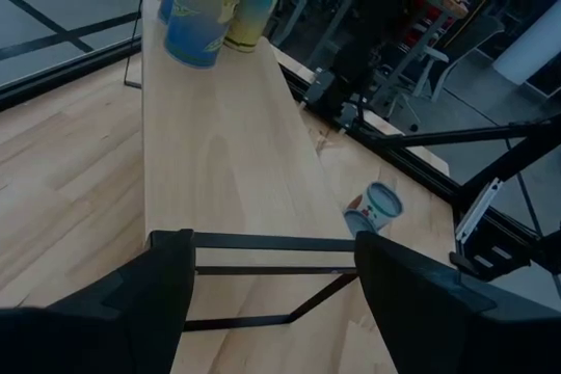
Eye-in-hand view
Q: Which way should I jog the tool to line it up with the blue can seen at x=201, y=17, left or right? Tell me briefly.
A: From what I can see, left.
Q: The blue can seen at x=201, y=17 relative to the end effector axis, up/down, as seen from the wrist camera? Measure in inches. Round it. Tell me briefly.
A: Moving 4 in up aligns it.
Q: Distance from the jaw tips to the blue can seen at x=201, y=17 along the approach axis? Measure in inches. Round it. Tell me briefly.
A: Roughly 12 in.
